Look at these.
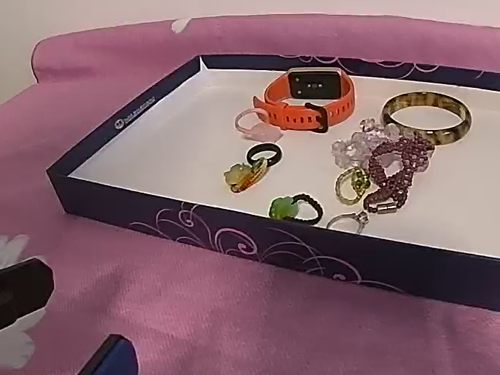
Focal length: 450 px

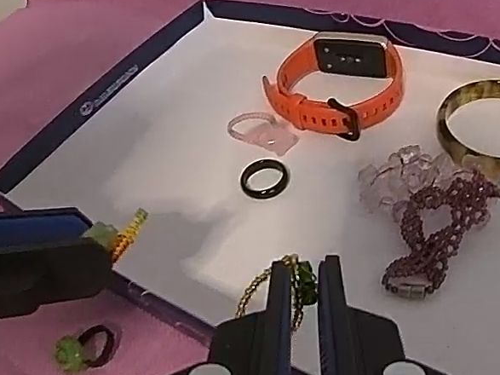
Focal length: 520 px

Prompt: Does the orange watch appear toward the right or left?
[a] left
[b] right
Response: b

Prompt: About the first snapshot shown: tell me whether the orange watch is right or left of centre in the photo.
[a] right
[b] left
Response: a

